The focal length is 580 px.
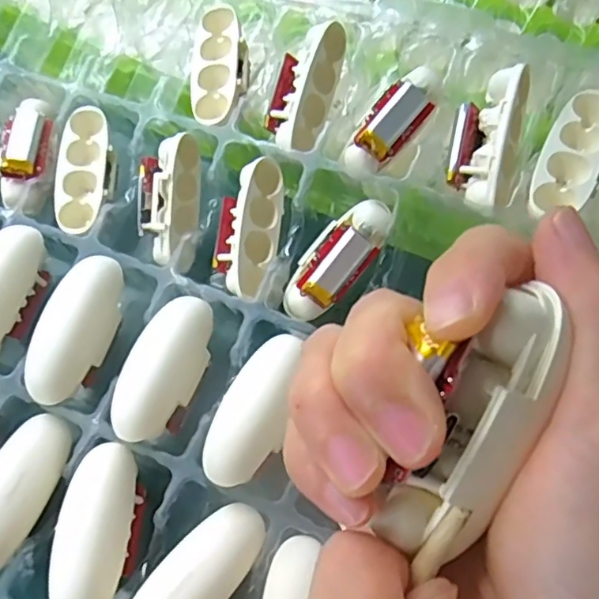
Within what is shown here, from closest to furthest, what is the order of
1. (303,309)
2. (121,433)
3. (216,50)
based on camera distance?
1. (121,433)
2. (303,309)
3. (216,50)

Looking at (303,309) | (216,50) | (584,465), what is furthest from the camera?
(216,50)

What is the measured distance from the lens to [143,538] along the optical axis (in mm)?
236

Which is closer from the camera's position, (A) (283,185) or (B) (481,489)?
(B) (481,489)

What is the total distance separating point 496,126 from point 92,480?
21.9cm

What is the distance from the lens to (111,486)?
0.229 meters

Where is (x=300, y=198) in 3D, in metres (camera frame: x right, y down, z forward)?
(0.001, -0.045, 0.257)

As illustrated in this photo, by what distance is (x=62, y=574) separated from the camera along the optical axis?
0.699 feet

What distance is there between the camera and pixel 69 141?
11.16 inches

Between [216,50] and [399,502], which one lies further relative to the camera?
[216,50]

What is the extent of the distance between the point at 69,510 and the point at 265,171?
16.4cm

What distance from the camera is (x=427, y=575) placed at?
0.117 m

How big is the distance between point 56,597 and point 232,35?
25.4 cm

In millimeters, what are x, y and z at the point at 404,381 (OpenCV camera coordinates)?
(20, 15, 107)

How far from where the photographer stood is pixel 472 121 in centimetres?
25.5

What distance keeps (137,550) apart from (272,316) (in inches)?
4.30

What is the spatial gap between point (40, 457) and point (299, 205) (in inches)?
5.90

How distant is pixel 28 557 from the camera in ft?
0.736

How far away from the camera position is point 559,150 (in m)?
0.235

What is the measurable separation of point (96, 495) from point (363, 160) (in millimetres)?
181

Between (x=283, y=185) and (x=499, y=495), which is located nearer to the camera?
(x=499, y=495)

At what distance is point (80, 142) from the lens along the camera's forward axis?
11.32 inches

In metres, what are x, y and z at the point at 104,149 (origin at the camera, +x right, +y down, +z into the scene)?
(-0.096, -0.074, 0.284)
